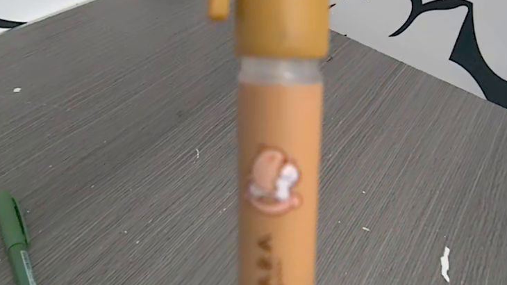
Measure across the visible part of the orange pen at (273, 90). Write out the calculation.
True size ≈ 1.1 cm
Endpoints: (239, 90), (322, 92)
Apparent size = √((322 - 239)² + (92 - 90)²) = 83 px
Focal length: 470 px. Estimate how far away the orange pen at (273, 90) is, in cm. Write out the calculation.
Depth = focal length · true size / apparent size = 470 · 1.1 / 83 = 6.2 cm
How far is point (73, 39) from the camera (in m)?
0.596
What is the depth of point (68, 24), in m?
0.622
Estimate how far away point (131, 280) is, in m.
0.352
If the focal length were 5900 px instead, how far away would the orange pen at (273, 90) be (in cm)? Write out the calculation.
Depth = focal length · true size / apparent size = 5900 · 1.1 / 83 = 78.2 cm
